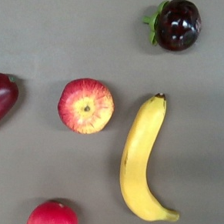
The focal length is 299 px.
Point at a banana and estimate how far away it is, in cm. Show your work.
Position in the image: (141, 159)
Opposite edges: (139, 109), (151, 221)
Size in the image = sqrt((151 - 139)^2 + (221 - 109)^2) = 113 px
Actual size: about 16.5 cm
Depth = focal length * actual size / size in the image = 299 * 16.5 / 113 = 43.7 cm
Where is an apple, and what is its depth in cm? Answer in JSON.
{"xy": [84, 106], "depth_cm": 37.6}
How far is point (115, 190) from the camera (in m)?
0.465
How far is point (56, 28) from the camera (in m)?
0.417
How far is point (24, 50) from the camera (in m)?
0.427
